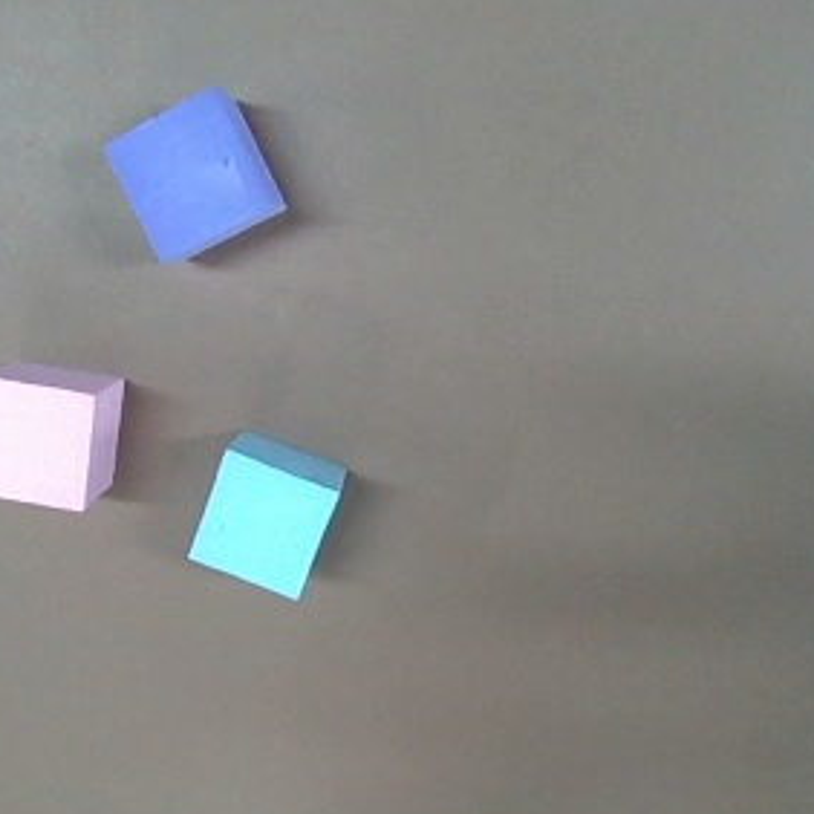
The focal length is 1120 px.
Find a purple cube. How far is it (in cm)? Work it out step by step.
Pixel: (197, 183)
Edges: (163, 114), (225, 237)
Span in the image = √((225 - 163)² + (237 - 114)²) = 138 px
True span ≈ 6.2 cm
Distance = focal length · true span / span in the image = 1120 · 6.2 / 138 = 50.3 cm
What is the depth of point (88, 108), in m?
0.570
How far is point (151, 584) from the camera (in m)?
0.629
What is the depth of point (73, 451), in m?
0.551
